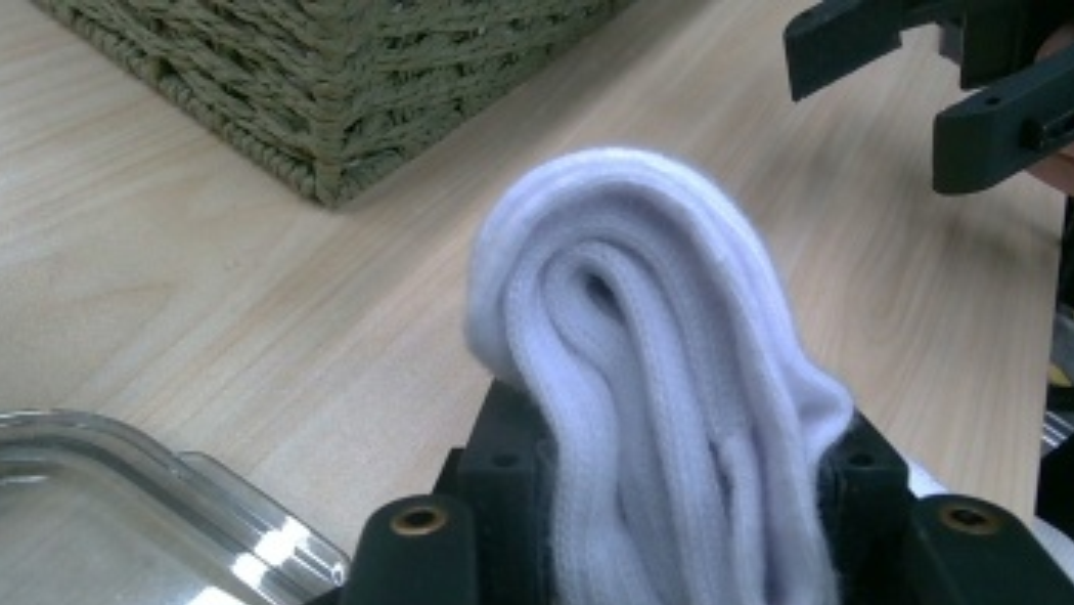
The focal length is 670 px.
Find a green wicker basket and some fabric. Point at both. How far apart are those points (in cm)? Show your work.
Green wicker basket: pixel (332, 84), depth ≈ 15.2 cm
Fabric: pixel (630, 314), depth ≈ 8.2 cm
Difference across the image ≈ 8.7 cm
Depth difference = 15.2 - 8.2 = 7.0 cm
Straight-line distance = √(difference across the image² + depth difference²) = √(8.7² + 7.0²) = 11.2 cm
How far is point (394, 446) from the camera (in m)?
0.16
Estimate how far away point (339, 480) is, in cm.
14.8
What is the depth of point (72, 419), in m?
0.14
